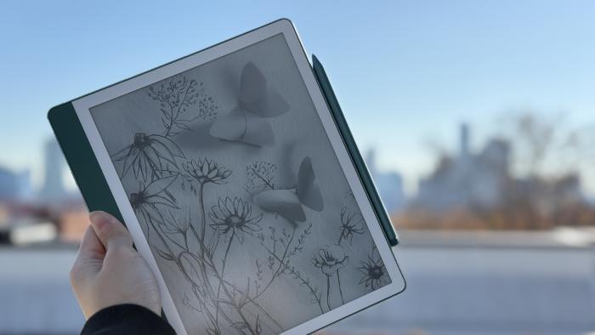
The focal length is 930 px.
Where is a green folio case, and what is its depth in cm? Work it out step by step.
Position in the image: (101, 188)
Edge pixels: (63, 152), (361, 157)
Size in pixels = √((361 − 63)² + (157 − 152)²) = 298 px
Actual size ≈ 23.1 cm
Distance from the camera = focal length × actual size ÷ size in pixels = 930 × 23.1 ÷ 298 = 72.1 cm
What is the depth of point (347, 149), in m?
0.731
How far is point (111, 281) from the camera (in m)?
0.680
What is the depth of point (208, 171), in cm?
72.8
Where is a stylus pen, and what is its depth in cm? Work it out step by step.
Position in the image: (353, 151)
Edge pixels: (312, 54), (395, 245)
Size in pixels = √((395 − 312)² + (245 − 54)²) = 208 px
Actual size ≈ 16.2 cm
Distance from the camera = focal length × actual size ÷ size in pixels = 930 × 16.2 ÷ 208 = 72.4 cm
